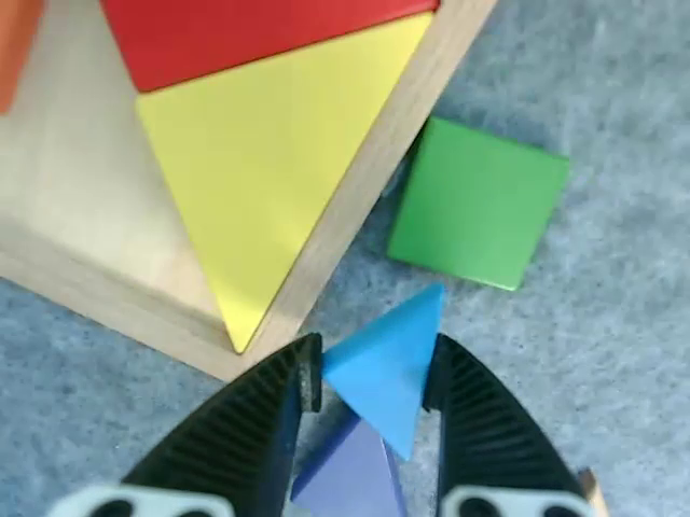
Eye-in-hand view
**Would the green square at x=477, y=204 make it through a 0.08 metres-wide passage? Reply YES or NO.**
YES

**Tell me the distance from the camera to the red triangle at x=249, y=32. I need it in metres. A rough figure will do. Digits only.**
0.10

**Range to the yellow triangle at x=260, y=162, in metres? A rough figure will do. Digits only.**
0.11

